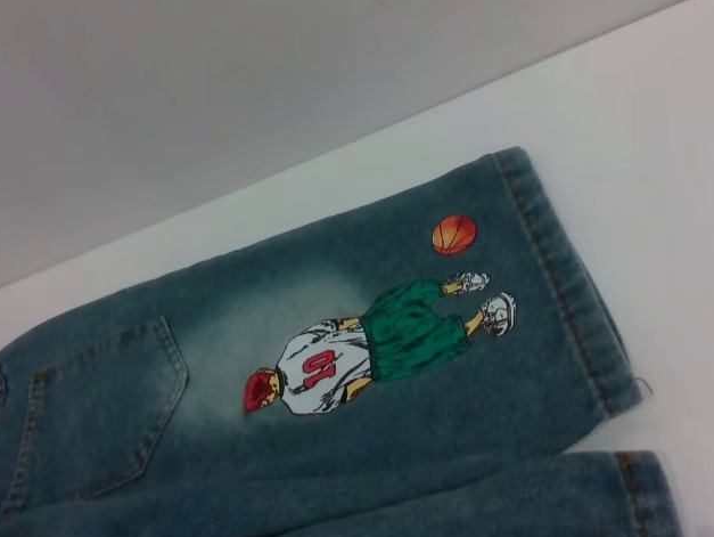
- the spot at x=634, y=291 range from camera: 331 mm
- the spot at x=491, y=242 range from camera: 387 mm
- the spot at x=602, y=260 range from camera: 349 mm
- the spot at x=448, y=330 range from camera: 365 mm
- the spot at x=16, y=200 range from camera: 538 mm
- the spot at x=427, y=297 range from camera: 386 mm
